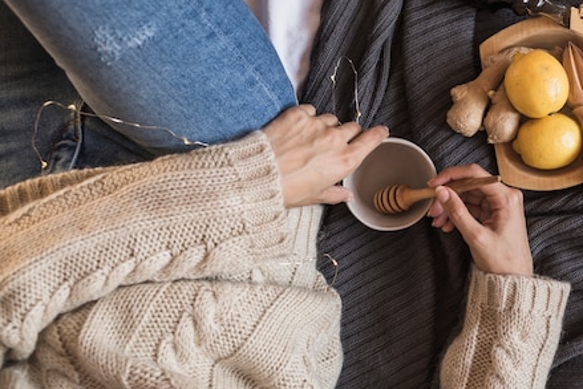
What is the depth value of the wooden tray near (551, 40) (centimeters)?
109.9 cm
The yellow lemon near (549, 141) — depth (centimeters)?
104.7 cm
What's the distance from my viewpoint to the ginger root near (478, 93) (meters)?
1.080 m
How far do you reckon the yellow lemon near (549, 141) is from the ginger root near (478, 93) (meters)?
0.089 m
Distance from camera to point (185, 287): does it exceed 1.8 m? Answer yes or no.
no
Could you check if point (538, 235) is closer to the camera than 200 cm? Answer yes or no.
yes
